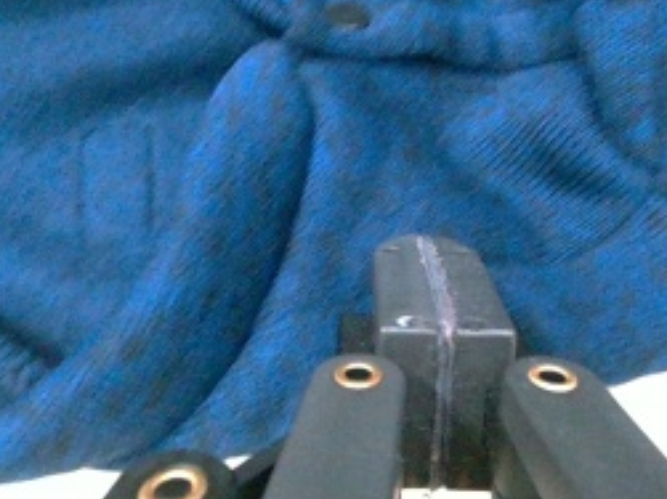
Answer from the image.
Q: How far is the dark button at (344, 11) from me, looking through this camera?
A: 14.2 centimeters
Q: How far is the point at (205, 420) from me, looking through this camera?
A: 10.1 centimeters
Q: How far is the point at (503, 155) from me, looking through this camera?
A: 11.9 centimeters
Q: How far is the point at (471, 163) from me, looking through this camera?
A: 12.1 centimeters
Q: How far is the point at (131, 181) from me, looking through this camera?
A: 12.6 centimeters
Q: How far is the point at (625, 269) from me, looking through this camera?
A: 10.8 centimeters
